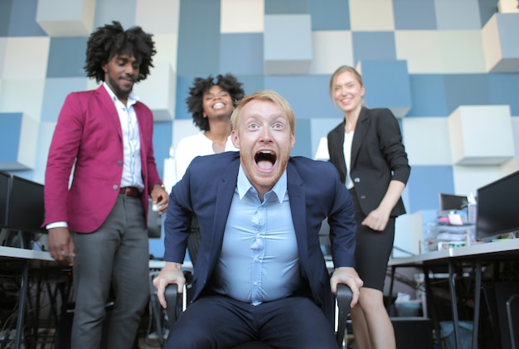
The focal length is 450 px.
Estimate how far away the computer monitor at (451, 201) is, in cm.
378.1
